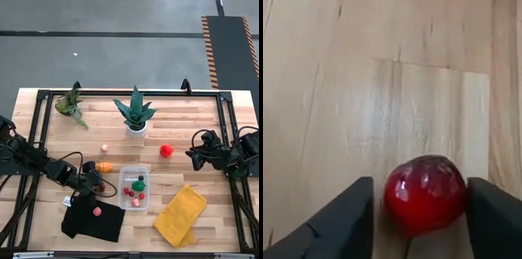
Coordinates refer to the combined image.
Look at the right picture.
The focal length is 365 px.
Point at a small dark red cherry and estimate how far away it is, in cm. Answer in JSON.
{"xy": [423, 195], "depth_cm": 9.5}
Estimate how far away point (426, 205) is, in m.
0.10
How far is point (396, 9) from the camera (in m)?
0.13
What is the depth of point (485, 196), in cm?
9.0
